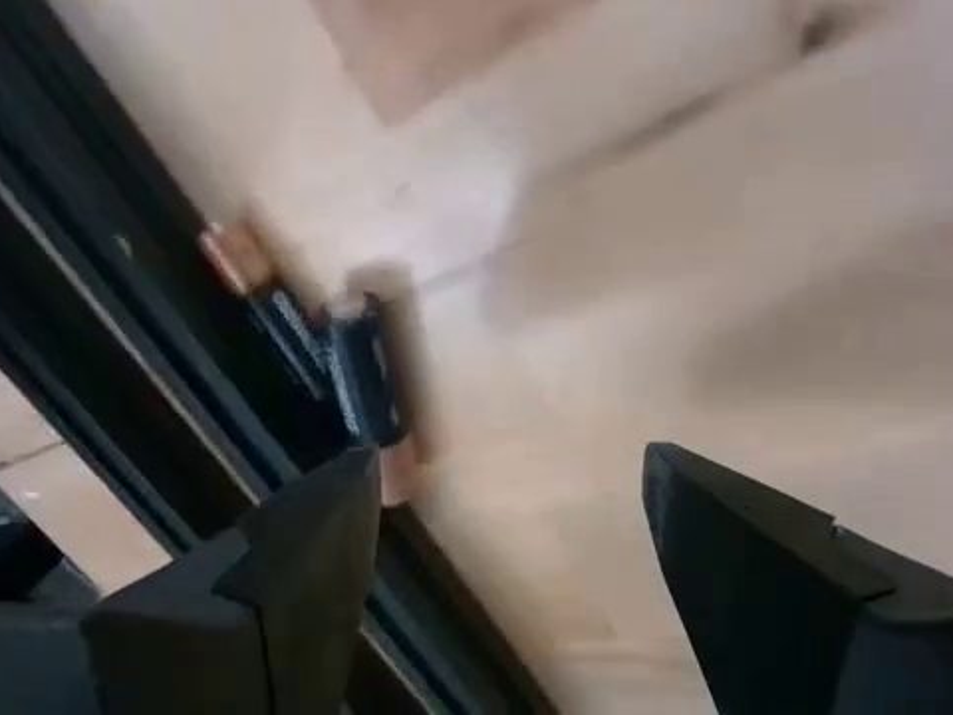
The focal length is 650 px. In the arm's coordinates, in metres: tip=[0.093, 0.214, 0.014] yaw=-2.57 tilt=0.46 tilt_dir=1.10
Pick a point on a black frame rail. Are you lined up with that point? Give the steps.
Black frame rail: at (62, 338)
Going straight down, the gripper lands at: (564, 393)
Offset right in the picture ≈ -0.120 m
Offset up in the picture ≈ -0.004 m
Picture right, in the arm's axes = (cos(yaw), sin(yaw)) = (cos(-2.57), sin(-2.57)) = (-0.841, -0.541)
Picture up, in the arm's axes = (-sin(yaw), cos(yaw)) = (0.541, -0.841)
Move = offset right · picture right + offset up · picture up = -0.120 · (-0.841, -0.541) + (-0.004) · (0.541, -0.841) = (0.099, 0.068) m
Goal = tip + move = (0.093, 0.214) + (0.099, 0.068) = (0.192, 0.282) m
Distance to move = √(0.099² + 0.068²) = 0.120 m
Lined up (within 0.02 m)? 0.120 ≥ 0.02, so no
